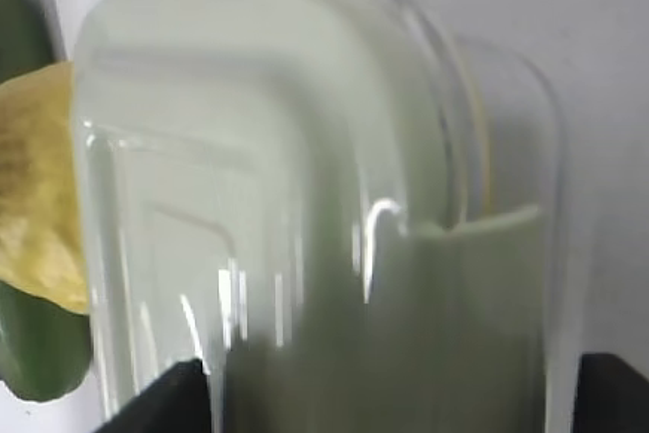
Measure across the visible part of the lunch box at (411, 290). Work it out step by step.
Actual size ≈ 10.0 cm
Opposite edges: (91, 290), (584, 290)
Size in the image = 584 - 91 = 493 px
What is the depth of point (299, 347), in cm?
10.2
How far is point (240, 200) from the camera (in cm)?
10.6
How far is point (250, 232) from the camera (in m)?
0.106
